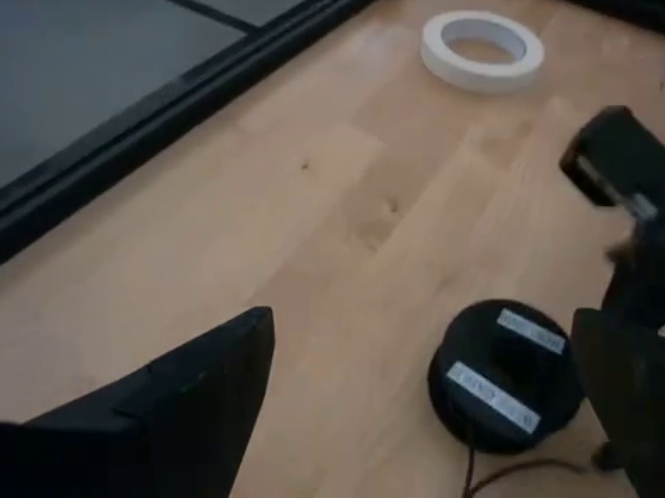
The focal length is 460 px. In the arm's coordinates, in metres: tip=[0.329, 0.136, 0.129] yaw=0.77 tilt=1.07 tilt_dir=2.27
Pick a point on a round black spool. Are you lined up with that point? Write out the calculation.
Round black spool: pixel (528, 371)
Where the gripper would land, going straight down: (370, 475)
Gap right in the picture ≈ 0.067 m
Gap up in the picture ≈ 0.036 m
Picture right, in the arm's axes = (cos(yaw), sin(yaw)) = (cos(0.77), sin(0.77)) = (0.718, 0.696)
Picture up, in the arm's axes = (-sin(yaw), cos(yaw)) = (-0.696, 0.718)
Move = gap right × picture right + gap up × picture up = 0.067 × (0.718, 0.696) + 0.036 × (-0.696, 0.718) = (0.023, 0.072) m
Goal = tip + move = (0.329, 0.136) + (0.023, 0.072) = (0.352, 0.208) m
Length of the move = √(0.023² + 0.072²) = 0.076 m
Lined up (within 0.02 m)? 0.076 ≥ 0.02, so no
